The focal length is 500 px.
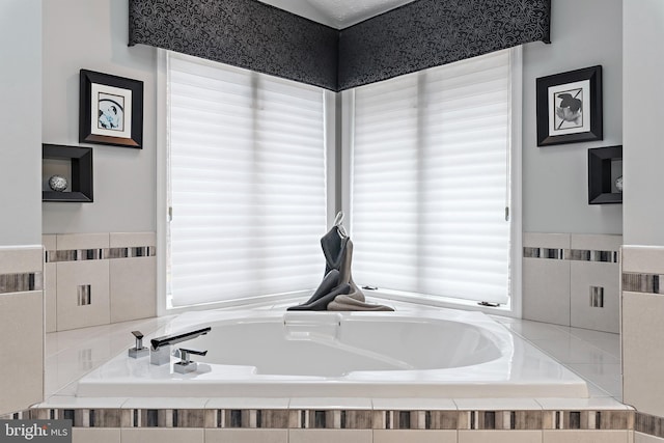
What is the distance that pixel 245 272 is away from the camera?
3088 millimetres

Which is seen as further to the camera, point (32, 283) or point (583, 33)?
point (583, 33)

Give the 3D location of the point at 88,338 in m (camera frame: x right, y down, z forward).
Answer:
(-1.07, 0.51, 2.18)

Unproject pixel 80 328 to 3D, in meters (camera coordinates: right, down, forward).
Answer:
(-1.21, 0.51, 2.38)

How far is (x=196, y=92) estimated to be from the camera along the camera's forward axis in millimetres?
2854

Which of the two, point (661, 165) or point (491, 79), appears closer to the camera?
point (661, 165)

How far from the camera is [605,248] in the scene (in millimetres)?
2309

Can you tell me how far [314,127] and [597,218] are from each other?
6.27 ft

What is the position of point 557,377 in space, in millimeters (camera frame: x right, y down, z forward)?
(715, 493, 1572)

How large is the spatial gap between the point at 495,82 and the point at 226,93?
157 centimetres

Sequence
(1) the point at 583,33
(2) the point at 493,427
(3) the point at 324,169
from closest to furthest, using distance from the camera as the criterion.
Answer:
(2) the point at 493,427, (1) the point at 583,33, (3) the point at 324,169

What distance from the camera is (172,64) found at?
108 inches

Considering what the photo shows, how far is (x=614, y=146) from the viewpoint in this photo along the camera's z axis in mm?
2217

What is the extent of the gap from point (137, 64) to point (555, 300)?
2447 millimetres

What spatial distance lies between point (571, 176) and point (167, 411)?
81.4 inches

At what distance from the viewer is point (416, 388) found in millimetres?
1502

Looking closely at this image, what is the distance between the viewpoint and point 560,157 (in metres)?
2.46

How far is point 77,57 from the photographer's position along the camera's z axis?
2.37 m

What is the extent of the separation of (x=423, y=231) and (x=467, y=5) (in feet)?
4.35

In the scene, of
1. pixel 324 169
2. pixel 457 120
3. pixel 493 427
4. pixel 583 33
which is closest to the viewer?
pixel 493 427

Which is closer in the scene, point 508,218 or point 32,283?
point 32,283

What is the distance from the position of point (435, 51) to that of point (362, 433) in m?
2.28

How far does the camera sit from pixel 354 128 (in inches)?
139
